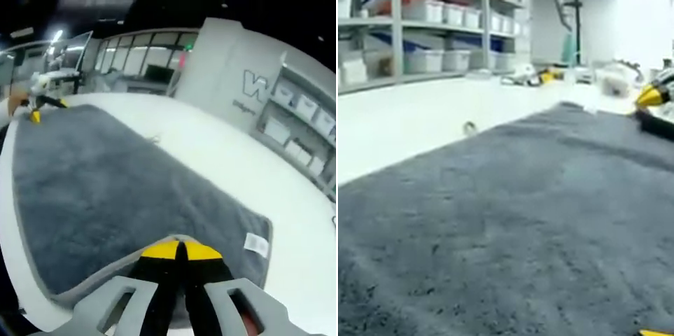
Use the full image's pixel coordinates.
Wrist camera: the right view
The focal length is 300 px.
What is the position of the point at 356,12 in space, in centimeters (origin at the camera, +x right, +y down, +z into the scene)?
(-141.2, -165.6, 248.4)

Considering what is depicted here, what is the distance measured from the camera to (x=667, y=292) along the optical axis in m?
0.137

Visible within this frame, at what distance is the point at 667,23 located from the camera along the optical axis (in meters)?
4.828

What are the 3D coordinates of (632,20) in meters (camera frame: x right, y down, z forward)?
(2.656, -3.023, 5.185)

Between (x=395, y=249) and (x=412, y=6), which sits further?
(x=412, y=6)

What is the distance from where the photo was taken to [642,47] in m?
5.221

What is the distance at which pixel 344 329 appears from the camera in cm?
10.0

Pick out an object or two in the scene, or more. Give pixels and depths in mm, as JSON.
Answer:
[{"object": "grey fluffy towel", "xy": [490, 250], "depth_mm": 167}]

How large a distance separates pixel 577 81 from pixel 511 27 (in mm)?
3273

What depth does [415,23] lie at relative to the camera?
8.644 feet

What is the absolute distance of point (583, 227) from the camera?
0.197m

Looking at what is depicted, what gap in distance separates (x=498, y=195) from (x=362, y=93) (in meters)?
0.948

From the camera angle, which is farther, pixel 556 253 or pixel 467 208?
pixel 467 208

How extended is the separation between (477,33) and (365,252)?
4.241 metres

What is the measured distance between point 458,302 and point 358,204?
0.416ft

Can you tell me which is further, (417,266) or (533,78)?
(533,78)

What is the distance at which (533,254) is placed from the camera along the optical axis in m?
0.165

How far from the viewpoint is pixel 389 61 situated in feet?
9.890
